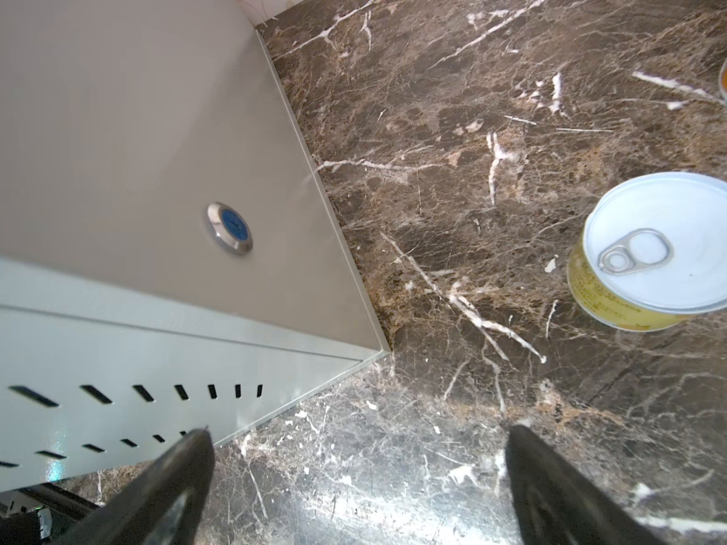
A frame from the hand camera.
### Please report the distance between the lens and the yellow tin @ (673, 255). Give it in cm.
16.4cm

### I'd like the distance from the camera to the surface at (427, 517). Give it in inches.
9.0in

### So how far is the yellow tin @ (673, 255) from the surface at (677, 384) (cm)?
8.6cm

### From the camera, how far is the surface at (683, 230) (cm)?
16.5cm

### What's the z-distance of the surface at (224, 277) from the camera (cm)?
12.4cm

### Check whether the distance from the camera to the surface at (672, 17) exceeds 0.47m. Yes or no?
No

